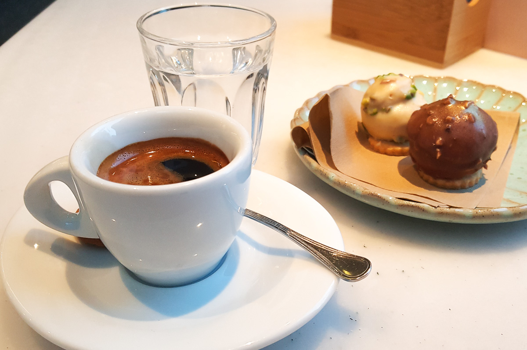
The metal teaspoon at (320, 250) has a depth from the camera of 257 mm.
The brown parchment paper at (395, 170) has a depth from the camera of 343 mm.
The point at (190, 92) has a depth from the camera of 336 mm.
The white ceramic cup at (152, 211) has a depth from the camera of 233 mm.
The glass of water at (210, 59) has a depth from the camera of 318 mm.
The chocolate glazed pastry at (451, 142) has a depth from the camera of 324 mm.
